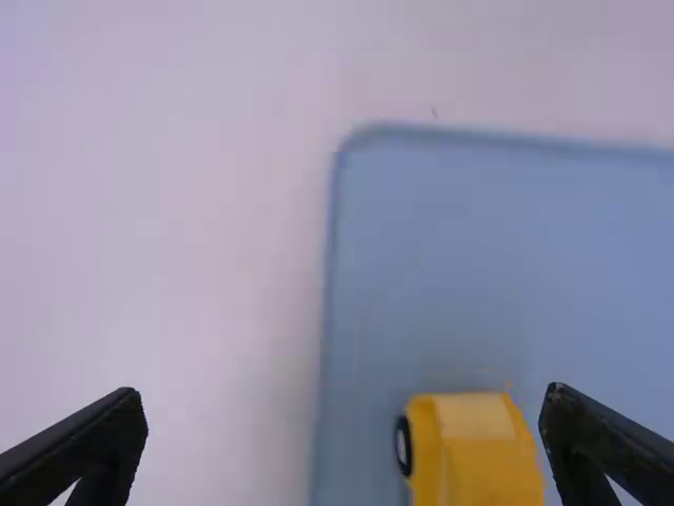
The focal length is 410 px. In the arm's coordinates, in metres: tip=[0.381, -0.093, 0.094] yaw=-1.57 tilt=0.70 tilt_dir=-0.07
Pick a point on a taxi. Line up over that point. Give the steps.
Taxi: at (476, 448)
Going straight down, the gripper lands at: (329, 382)
Error right in the image: about 0.059 m
Error up in the image: about -0.024 m
Image right, in the arm's axes = (cos(yaw), sin(yaw)) = (cos(-1.57), sin(-1.57)) = (0.001, -1.000)
Image up, in the arm's axes = (-sin(yaw), cos(yaw)) = (1.000, 0.001)
Move = error right * image right + error up * image up = 0.059 * (0.001, -1.000) + (-0.024) * (1.000, 0.001) = (-0.024, -0.059) m
Goal = tip + move = (0.381, -0.093) + (-0.024, -0.059) = (0.357, -0.152) m
Length of the move = sqrt((-0.024)^2 + (-0.059)^2) = 0.064 m
Lined up before moving (within 0.02 m)? 0.064 >= 0.02, so no
